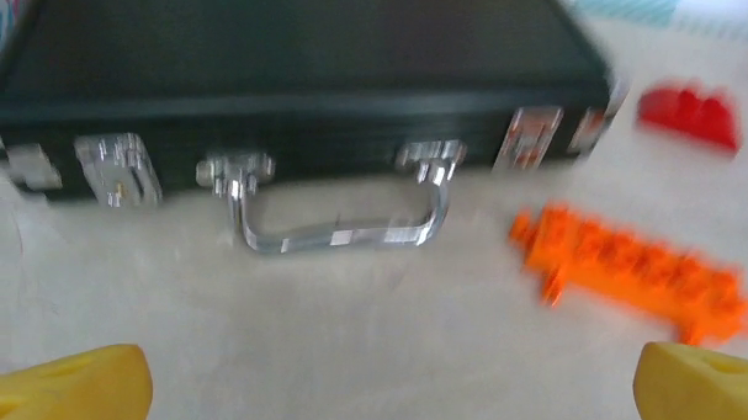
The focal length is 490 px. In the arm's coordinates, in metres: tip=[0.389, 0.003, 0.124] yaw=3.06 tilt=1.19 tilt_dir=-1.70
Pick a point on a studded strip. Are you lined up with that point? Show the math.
Studded strip: at (635, 275)
Spot straight below the gripper: below the image
Gap right in the image ≈ 0.126 m
Gap up in the image ≈ 0.084 m
Image right, in the arm's axes = (cos(yaw), sin(yaw)) = (cos(3.06), sin(3.06)) = (-0.997, 0.082)
Image up, in the arm's axes = (-sin(yaw), cos(yaw)) = (-0.082, -0.997)
Move = gap right × image right + gap up × image up = 0.126 × (-0.997, 0.082) + 0.084 × (-0.082, -0.997) = (-0.133, -0.073) m
Goal = tip + move = (0.389, 0.003) + (-0.133, -0.073) = (0.256, -0.070) m
Length of the move = √((-0.133)² + (-0.073)²) = 0.152 m
Lined up (within 0.02 m)? 0.152 ≥ 0.02, so no
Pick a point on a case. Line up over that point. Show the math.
Case: at (297, 28)
Spot straight below the gripper: below the image
Gap right in the image ≈ -0.040 m
Gap up in the image ≈ 0.180 m
Image right, in the arm's axes = (cos(yaw), sin(yaw)) = (cos(3.06), sin(3.06)) = (-0.997, 0.082)
Image up, in the arm's axes = (-sin(yaw), cos(yaw)) = (-0.082, -0.997)
Move = gap right × image right + gap up × image up = -0.040 × (-0.997, 0.082) + 0.180 × (-0.082, -0.997) = (0.025, -0.183) m
Goal = tip + move = (0.389, 0.003) + (0.025, -0.183) = (0.414, -0.180) m
Length of the move = √(0.025² + (-0.183)²) = 0.185 m
Lined up before the move (within 0.02 m)? 0.185 ≥ 0.02, so no
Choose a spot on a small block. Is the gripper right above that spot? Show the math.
Small block: at (690, 116)
Spot straight below the gripper: below the image
Gap right in the image ≈ 0.205 m
Gap up in the image ≈ 0.203 m
Image right, in the arm's axes = (cos(yaw), sin(yaw)) = (cos(3.06), sin(3.06)) = (-0.997, 0.082)
Image up, in the arm's axes = (-sin(yaw), cos(yaw)) = (-0.082, -0.997)
Move = gap right × image right + gap up × image up = 0.205 × (-0.997, 0.082) + 0.203 × (-0.082, -0.997) = (-0.221, -0.186) m
Goal = tip + move = (0.389, 0.003) + (-0.221, -0.186) = (0.168, -0.183) m
Length of the move = √((-0.221)² + (-0.186)²) = 0.289 m
Lined up (within 0.02 m)? 0.289 ≥ 0.02, so no
